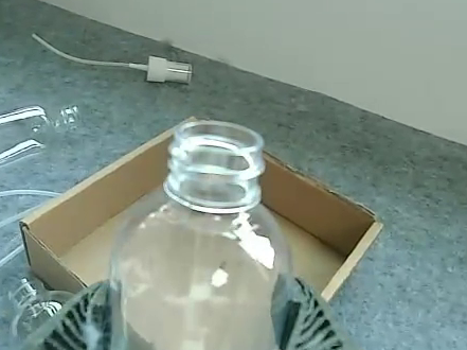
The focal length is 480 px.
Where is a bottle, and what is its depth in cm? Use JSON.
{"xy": [200, 264], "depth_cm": 10.9}
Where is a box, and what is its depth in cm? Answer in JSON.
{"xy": [68, 234], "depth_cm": 29.1}
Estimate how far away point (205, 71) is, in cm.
48.1
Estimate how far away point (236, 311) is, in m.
0.109
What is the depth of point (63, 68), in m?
0.450
